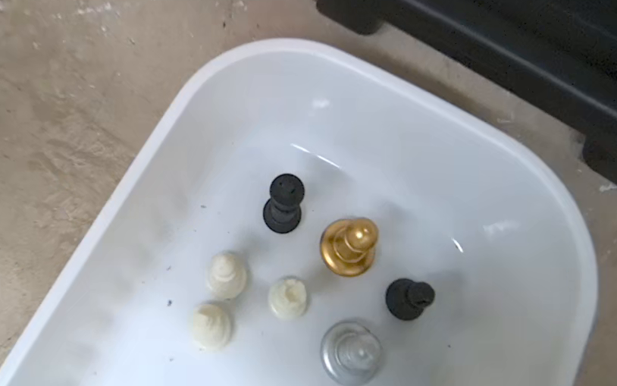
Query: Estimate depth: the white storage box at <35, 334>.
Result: roughly 6.4 inches
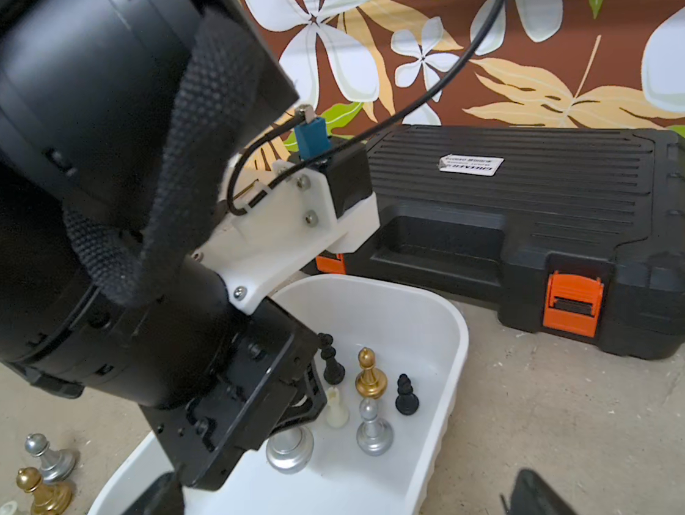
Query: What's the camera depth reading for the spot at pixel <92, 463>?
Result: roughly 12.8 inches
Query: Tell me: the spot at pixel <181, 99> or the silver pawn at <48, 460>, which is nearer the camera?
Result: the spot at pixel <181, 99>
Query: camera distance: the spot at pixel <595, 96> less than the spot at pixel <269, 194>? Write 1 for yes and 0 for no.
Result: 0
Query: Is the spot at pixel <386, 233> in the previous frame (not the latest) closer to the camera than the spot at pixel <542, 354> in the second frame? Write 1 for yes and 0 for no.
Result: 1
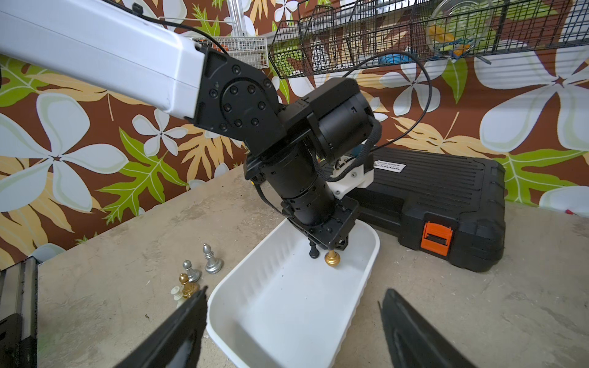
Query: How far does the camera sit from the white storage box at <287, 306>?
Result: roughly 12.0 inches
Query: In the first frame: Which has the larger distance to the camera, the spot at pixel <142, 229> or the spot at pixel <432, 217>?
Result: the spot at pixel <432, 217>
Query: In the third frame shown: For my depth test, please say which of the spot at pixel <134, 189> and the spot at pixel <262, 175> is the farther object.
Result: the spot at pixel <134, 189>
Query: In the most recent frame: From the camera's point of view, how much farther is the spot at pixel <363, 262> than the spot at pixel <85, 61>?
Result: roughly 8.1 inches
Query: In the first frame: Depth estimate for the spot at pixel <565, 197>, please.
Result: roughly 8.1 inches
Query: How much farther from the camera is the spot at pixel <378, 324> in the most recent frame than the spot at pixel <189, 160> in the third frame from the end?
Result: 1.9 inches
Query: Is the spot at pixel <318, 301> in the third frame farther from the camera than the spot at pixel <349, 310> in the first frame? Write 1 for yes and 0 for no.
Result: 1
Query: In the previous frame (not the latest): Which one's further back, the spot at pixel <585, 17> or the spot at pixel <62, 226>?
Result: the spot at pixel <585, 17>
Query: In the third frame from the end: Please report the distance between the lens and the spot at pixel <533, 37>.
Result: roughly 9.8 inches
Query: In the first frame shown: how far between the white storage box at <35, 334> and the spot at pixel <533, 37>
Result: roughly 9.3 inches
